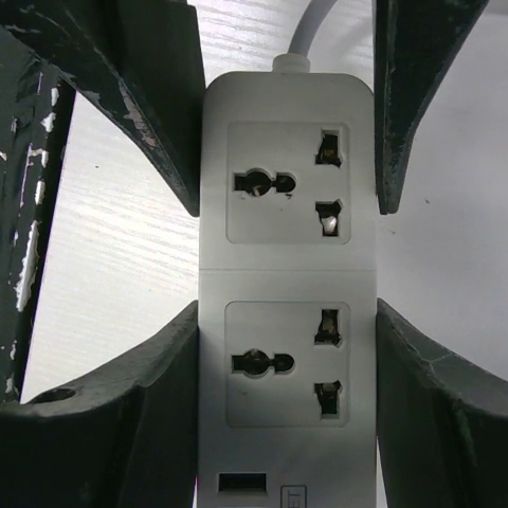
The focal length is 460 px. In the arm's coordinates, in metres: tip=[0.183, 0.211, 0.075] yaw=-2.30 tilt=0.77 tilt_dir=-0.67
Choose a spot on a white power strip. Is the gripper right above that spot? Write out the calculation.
White power strip: pixel (288, 201)
Going straight down, the gripper lands at: (289, 307)
Gap right in the picture ~ 0.002 m
Gap up in the picture ~ 0.034 m
Picture right, in the arm's axes = (cos(yaw), sin(yaw)) = (cos(-2.30), sin(-2.30)) = (-0.666, -0.746)
Picture up, in the arm's axes = (-sin(yaw), cos(yaw)) = (0.746, -0.666)
Move = gap right * picture right + gap up * picture up = 0.002 * (-0.666, -0.746) + 0.034 * (0.746, -0.666) = (0.024, -0.024) m
Target = tip + move = (0.183, 0.211) + (0.024, -0.024) = (0.207, 0.187) m
Length of the move = sqrt(0.024**2 + (-0.024)**2) = 0.034 m
Lined up (within 0.02 m)? 0.034 >= 0.02, so no
